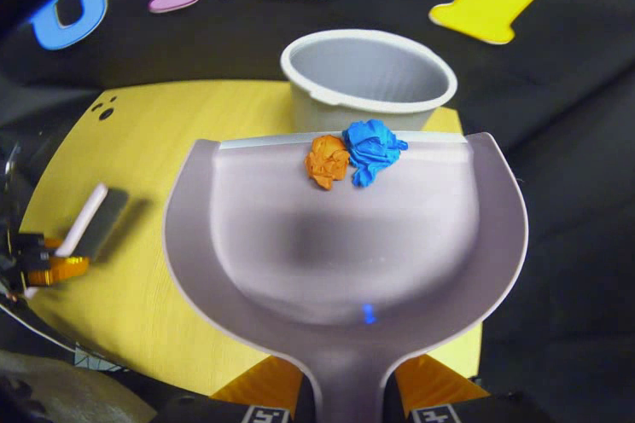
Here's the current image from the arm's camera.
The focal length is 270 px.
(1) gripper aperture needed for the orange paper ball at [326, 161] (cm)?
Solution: 3.0 centimeters
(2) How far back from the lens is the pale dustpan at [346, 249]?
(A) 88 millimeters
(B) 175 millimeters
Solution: B
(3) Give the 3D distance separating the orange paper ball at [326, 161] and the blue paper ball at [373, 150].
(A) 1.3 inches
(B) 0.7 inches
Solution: A
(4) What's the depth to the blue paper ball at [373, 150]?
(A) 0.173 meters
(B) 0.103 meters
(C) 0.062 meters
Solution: A
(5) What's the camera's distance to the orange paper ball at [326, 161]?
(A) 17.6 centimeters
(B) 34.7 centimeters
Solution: A
